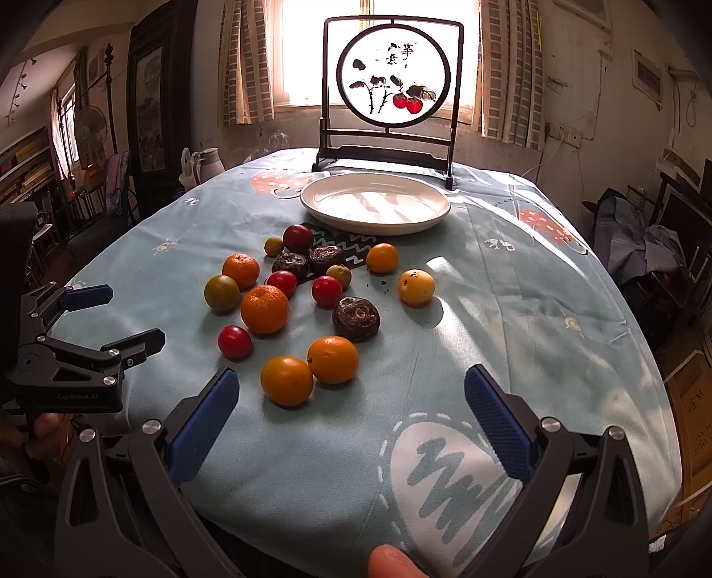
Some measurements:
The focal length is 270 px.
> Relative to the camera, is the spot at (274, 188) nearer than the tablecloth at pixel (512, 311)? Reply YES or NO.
NO
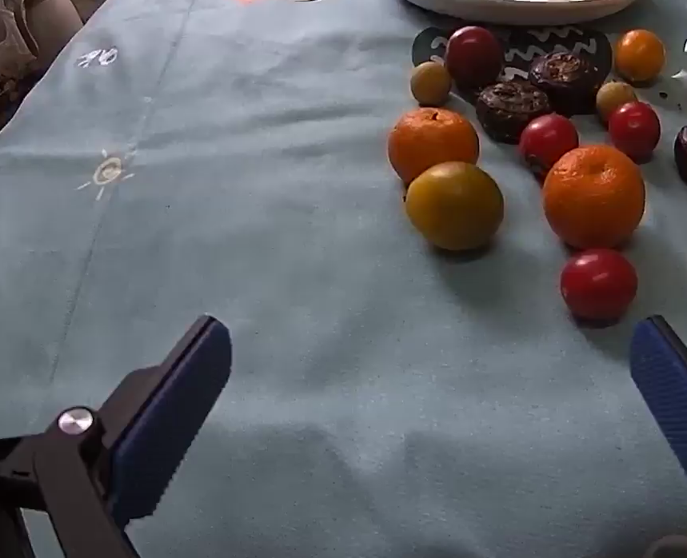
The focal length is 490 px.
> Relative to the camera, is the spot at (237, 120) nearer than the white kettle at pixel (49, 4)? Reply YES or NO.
YES
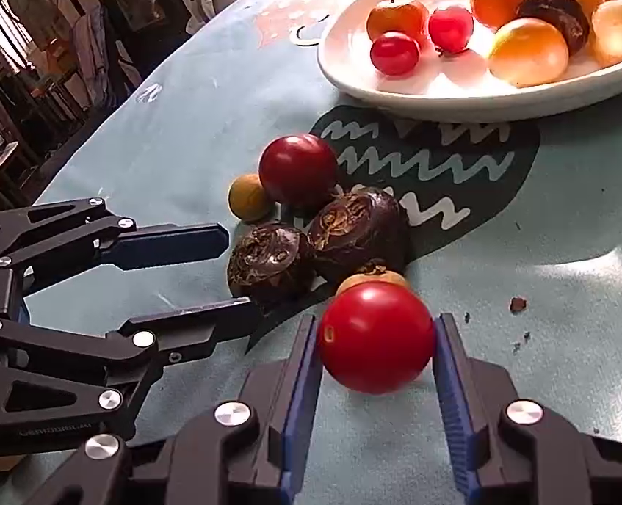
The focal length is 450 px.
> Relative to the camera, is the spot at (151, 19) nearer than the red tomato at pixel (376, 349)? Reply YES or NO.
NO
